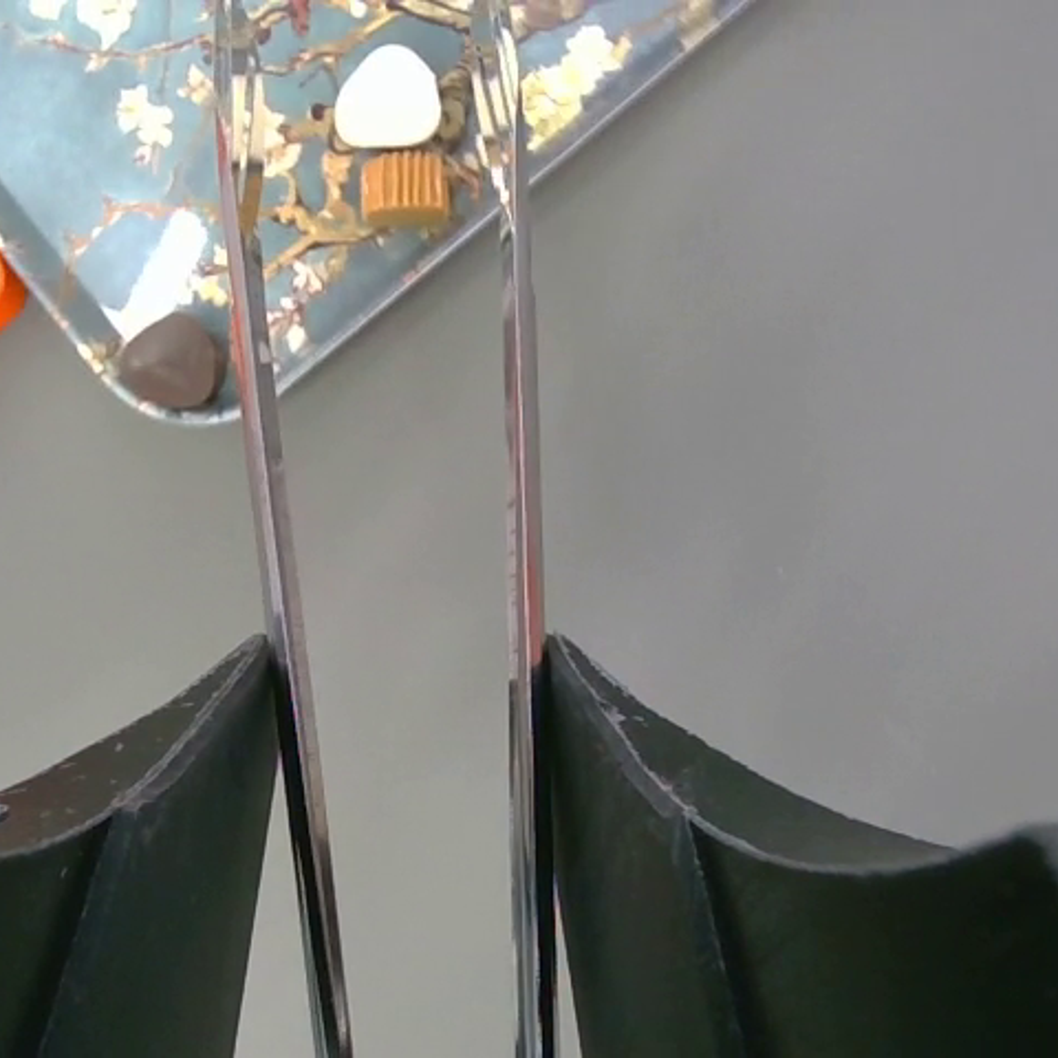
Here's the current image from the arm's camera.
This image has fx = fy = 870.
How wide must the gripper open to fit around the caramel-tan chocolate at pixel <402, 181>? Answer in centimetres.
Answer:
about 2.8 centimeters
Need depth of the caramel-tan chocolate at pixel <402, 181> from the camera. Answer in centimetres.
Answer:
about 27.4 centimeters
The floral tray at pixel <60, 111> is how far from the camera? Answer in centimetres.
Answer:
about 30.7 centimeters
